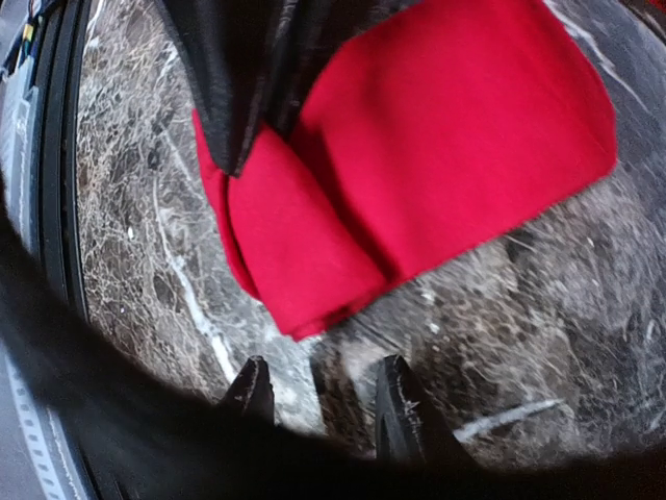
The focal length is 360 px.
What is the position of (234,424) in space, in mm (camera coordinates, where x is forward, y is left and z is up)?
(55, 15, -29)

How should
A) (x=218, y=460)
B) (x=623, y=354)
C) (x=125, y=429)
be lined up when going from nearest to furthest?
1. (x=218, y=460)
2. (x=623, y=354)
3. (x=125, y=429)

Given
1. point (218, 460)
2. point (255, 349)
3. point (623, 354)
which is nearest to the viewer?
point (218, 460)

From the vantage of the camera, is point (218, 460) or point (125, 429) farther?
point (125, 429)

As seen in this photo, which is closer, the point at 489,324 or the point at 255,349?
the point at 489,324

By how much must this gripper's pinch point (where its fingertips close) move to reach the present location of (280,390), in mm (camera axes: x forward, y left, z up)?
(31, 15, -16)

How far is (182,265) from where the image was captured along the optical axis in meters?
0.128

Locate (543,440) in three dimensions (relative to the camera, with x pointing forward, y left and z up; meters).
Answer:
(0.083, -0.066, -0.057)

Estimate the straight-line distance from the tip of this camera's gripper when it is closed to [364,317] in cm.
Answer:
2.8

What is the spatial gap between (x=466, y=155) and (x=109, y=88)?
0.180 m

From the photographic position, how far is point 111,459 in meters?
0.139

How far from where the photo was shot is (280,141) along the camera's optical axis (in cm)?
9.4

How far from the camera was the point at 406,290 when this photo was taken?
0.101 m

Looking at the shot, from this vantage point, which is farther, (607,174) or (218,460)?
(607,174)

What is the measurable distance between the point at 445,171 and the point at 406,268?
1.15 inches

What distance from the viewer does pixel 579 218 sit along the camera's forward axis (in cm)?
8.5

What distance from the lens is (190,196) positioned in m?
0.129

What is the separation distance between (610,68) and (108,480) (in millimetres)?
285

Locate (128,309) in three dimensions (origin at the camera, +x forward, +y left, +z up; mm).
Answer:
(137, 83, -25)

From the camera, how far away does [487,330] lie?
92 millimetres

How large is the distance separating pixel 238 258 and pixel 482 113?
8.3cm

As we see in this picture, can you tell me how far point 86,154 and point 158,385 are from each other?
0.125 m

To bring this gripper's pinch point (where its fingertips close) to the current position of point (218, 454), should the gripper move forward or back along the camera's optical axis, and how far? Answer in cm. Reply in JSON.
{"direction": "back", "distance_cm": 3.4}

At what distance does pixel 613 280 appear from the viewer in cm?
8.0

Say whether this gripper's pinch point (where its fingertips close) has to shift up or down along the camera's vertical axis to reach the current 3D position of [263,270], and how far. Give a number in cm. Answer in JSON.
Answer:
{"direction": "up", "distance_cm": 2.5}

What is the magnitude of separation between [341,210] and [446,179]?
3.1 cm

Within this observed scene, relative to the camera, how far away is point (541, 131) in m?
0.085
